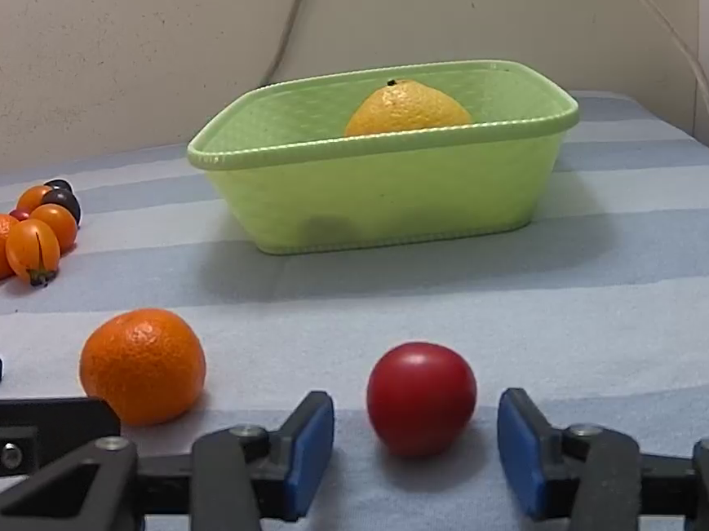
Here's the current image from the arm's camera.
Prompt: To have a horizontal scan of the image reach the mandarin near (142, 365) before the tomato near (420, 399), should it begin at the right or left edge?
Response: left

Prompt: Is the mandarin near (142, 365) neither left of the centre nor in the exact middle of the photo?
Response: no

